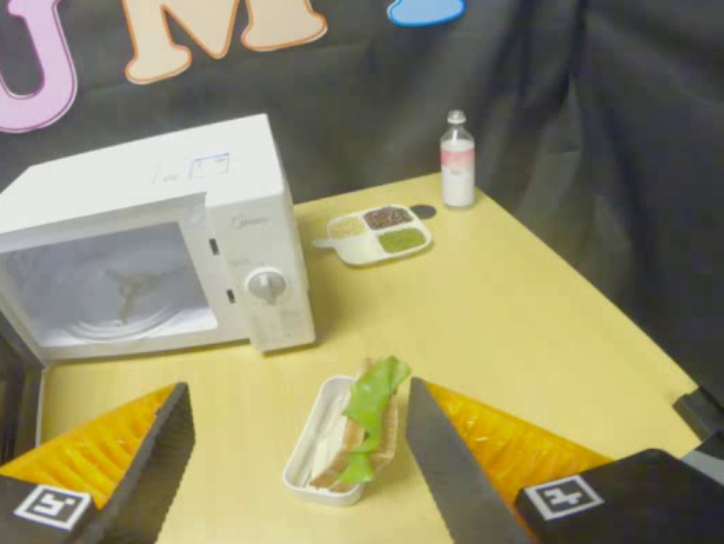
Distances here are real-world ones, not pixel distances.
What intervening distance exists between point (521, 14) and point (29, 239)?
95.2cm

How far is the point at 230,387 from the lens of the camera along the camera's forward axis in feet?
1.65

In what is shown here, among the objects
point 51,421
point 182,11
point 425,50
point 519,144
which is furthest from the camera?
point 519,144

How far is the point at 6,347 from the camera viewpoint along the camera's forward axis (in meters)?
0.42

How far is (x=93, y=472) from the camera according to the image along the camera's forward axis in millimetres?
83

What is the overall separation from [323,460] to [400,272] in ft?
1.18

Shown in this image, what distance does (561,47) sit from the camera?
771 millimetres

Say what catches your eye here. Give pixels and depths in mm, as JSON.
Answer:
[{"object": "small white tray", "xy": [306, 441], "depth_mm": 408}, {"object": "small bottle", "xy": [457, 162], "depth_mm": 720}, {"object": "white microwave", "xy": [184, 231], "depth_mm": 437}, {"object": "wooden table", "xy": [515, 334], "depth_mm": 533}]

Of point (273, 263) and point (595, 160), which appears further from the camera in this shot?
point (595, 160)

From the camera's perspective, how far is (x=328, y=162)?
82.3cm

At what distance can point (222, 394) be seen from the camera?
0.49m

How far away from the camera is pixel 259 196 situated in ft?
1.32

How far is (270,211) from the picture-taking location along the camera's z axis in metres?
0.41

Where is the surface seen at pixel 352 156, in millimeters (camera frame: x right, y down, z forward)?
(-15, -252, 830)

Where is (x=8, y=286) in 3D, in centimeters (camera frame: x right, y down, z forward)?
(-45.1, 4.2, 43.9)

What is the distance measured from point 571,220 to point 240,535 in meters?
1.01

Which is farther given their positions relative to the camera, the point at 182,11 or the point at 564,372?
the point at 182,11

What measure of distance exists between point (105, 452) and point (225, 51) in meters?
0.73
